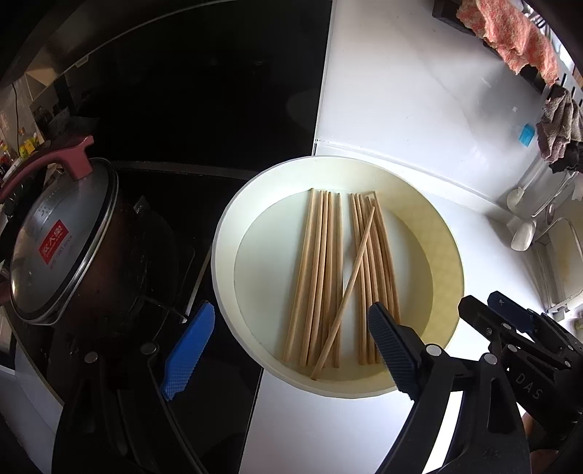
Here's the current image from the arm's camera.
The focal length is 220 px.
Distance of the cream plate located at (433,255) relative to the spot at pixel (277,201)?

About 22.9 cm

